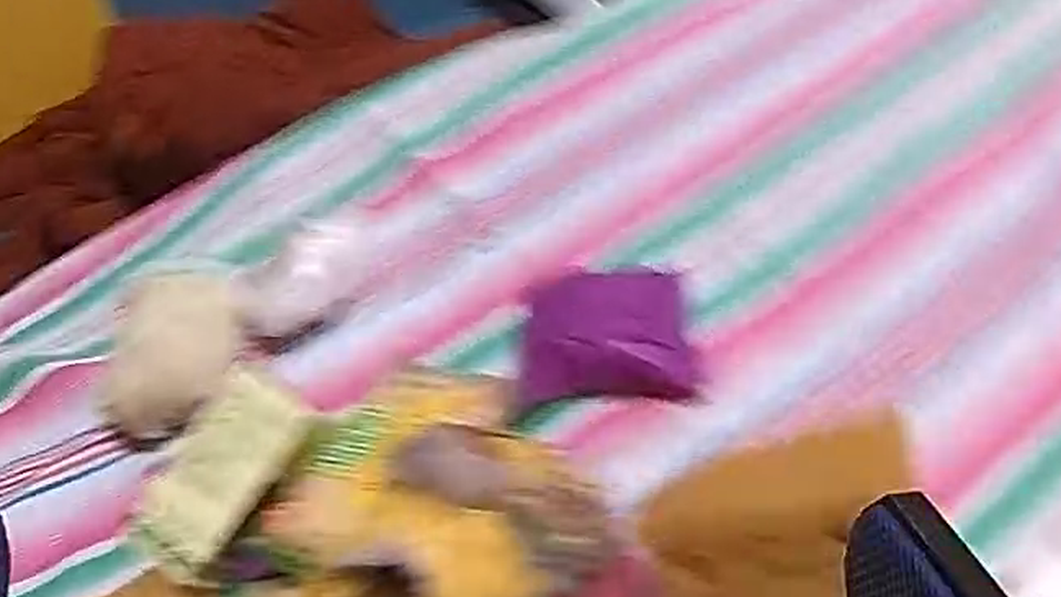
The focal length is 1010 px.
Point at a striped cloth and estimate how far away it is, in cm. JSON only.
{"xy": [1042, 151], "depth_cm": 34.9}
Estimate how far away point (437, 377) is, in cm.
35.4
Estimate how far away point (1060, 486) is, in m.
0.246
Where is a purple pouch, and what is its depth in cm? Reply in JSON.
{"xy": [605, 336], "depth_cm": 33.1}
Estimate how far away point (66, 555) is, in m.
0.365
